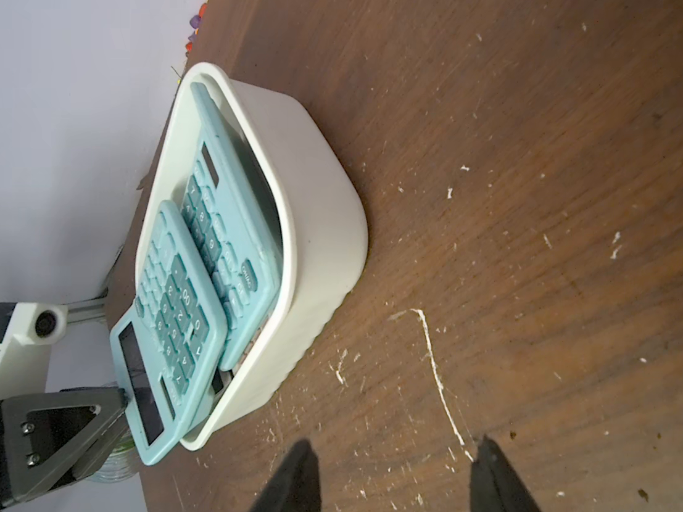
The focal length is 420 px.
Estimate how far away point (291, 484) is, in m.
0.082
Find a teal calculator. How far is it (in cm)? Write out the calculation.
Location: (171, 332)
Endpoints: (143, 460), (189, 235)
Apparent span = sqrt((189 - 143)^2 + (460 - 235)^2) = 230 px
True span ≈ 17.0 cm
Depth = focal length * true span / apparent span = 420 * 17.0 / 230 = 31.0 cm
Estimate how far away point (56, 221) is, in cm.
56.5
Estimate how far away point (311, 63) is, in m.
0.276
